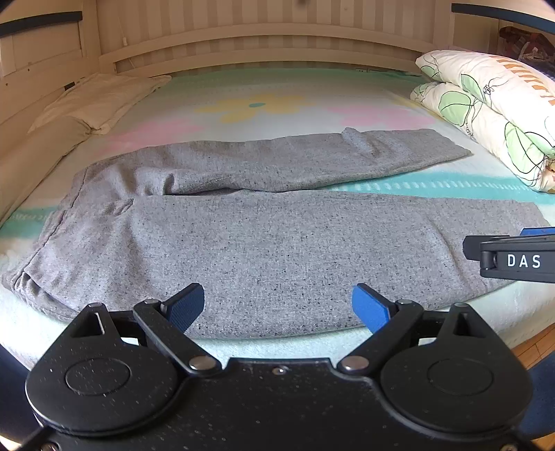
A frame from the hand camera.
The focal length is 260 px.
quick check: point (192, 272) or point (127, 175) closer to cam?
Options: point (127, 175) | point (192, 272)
point (192, 272)
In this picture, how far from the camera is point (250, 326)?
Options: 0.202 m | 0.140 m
0.202 m
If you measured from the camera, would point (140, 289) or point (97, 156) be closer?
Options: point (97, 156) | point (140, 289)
point (140, 289)
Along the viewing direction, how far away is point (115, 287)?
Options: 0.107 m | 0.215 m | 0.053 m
0.215 m
